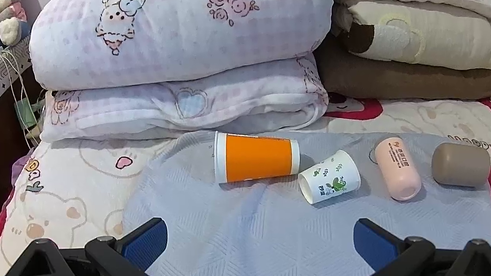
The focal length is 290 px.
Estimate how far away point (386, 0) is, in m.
0.554
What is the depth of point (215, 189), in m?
0.486
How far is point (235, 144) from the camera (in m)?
0.457
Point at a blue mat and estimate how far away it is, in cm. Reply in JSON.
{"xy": [253, 236], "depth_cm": 41.6}
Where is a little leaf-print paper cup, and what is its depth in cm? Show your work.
Location: (330, 176)
Edge pixels: (301, 191), (356, 166)
Apparent span = sqrt((356 - 301)^2 + (191 - 166)^2) = 60 px
Real span ≈ 9.3 cm
Distance from the camera = focal length * real span / apparent span = 290 * 9.3 / 60 = 45.0 cm
